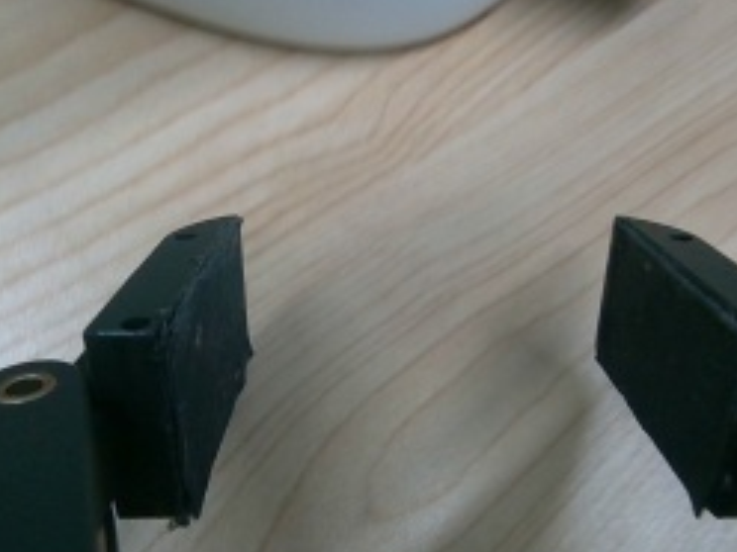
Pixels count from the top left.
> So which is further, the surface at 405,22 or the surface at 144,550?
the surface at 405,22
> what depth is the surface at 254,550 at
9.3 cm
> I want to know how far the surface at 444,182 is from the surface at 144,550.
8.2 cm
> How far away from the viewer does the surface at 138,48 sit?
13.7 cm
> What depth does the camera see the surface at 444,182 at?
12.7 cm
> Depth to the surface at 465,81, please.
14.0 cm
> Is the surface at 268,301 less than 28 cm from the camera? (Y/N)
Y
